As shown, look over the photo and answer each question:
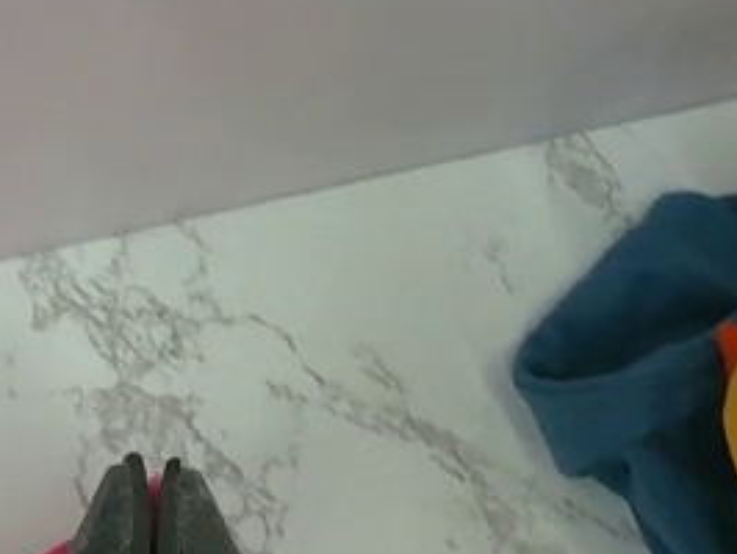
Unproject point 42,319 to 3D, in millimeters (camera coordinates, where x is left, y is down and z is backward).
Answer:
(92, 12, -299)

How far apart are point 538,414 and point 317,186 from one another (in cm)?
9.4

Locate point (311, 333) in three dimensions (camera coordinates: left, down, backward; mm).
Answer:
(17, 17, -315)

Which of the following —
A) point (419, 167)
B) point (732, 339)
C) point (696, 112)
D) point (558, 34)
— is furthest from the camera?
point (696, 112)

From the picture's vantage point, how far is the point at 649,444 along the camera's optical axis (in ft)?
0.938

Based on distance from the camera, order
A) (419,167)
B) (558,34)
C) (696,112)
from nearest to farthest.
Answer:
(558,34)
(419,167)
(696,112)

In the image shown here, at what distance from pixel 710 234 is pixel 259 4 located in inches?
6.13

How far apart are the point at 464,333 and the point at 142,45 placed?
0.438ft

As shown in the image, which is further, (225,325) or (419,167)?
(419,167)

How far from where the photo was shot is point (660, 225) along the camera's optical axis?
33.7 centimetres

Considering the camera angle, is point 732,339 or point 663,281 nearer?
point 732,339

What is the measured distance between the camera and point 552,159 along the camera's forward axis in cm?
36.1

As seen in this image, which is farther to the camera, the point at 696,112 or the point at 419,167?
the point at 696,112

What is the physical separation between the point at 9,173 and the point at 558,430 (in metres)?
0.159

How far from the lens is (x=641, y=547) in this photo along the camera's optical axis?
31.0cm

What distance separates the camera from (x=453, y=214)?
1.130 ft

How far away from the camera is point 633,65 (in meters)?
0.339

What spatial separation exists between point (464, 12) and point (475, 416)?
0.364ft

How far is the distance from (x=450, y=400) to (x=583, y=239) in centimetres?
7.1

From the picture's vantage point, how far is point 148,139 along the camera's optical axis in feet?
0.911

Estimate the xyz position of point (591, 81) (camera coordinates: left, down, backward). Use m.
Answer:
(-0.064, -0.057, -0.340)

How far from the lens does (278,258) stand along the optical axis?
32.4cm

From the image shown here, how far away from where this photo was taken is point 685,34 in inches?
13.20
